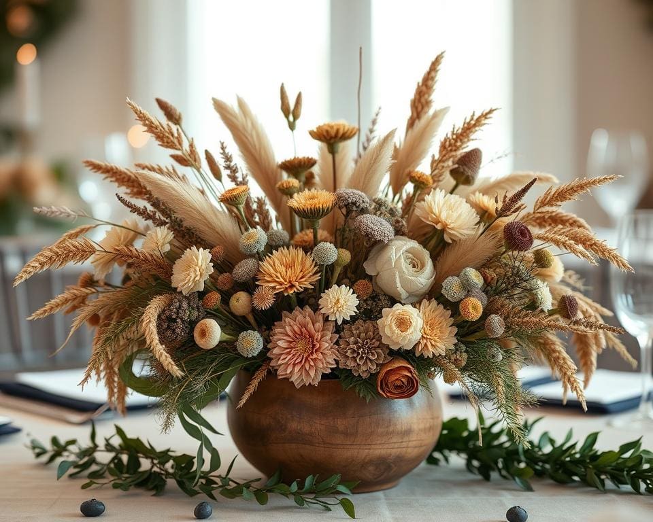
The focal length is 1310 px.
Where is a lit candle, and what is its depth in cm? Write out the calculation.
Location: (28, 86)
Endpoints: (26, 43), (30, 130)
Span in pixels = √((30 − 26)² + (130 − 43)²) = 87 px
Actual span ≈ 19.5 cm
Distance = focal length × actual span / span in pixels = 1310 × 19.5 / 87 = 293.6 cm
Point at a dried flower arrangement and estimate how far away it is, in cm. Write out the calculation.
Location: (333, 268)
Endpoints: (28, 264), (628, 268)
Span in pixels = √((628 − 28)² + (268 − 264)²) = 600 px
Actual span ≈ 57.6 cm
Distance = focal length × actual span / span in pixels = 1310 × 57.6 / 600 = 125.8 cm
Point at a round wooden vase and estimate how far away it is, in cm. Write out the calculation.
Location: (332, 432)
Endpoints: (230, 422), (436, 440)
Span in pixels = √((436 − 230)² + (440 − 422)²) = 207 px
Actual span ≈ 19.9 cm
Distance = focal length × actual span / span in pixels = 1310 × 19.9 / 207 = 125.9 cm
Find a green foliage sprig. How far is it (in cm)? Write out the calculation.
Location: (181, 468)
Endpoints: (29, 446), (350, 493)
Span in pixels = √((350 − 29)² + (493 − 446)²) = 324 px
Actual span ≈ 32.9 cm
Distance = focal length × actual span / span in pixels = 1310 × 32.9 / 324 = 133.0 cm
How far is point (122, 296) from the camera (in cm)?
128.5
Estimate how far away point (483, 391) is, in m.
1.246
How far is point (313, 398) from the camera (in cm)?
124.6
